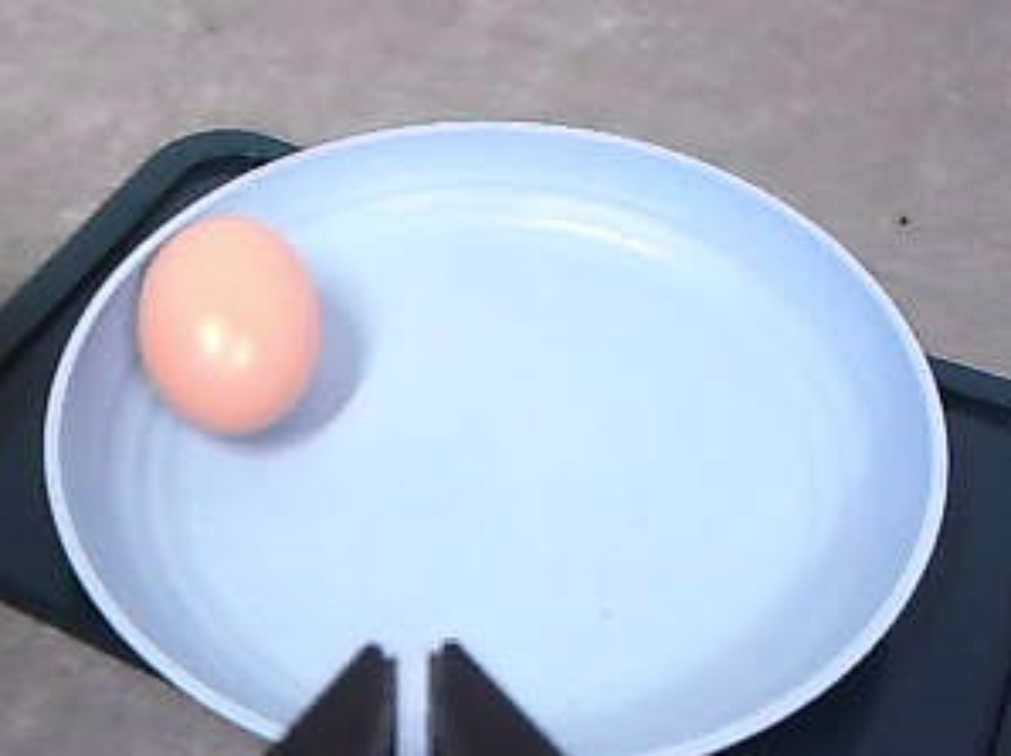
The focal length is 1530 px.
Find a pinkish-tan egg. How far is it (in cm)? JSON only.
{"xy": [229, 316], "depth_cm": 34.6}
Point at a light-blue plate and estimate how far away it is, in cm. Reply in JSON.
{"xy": [615, 442], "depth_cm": 36.4}
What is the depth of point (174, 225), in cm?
38.7
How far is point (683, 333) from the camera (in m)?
0.384
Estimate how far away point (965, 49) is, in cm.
49.6
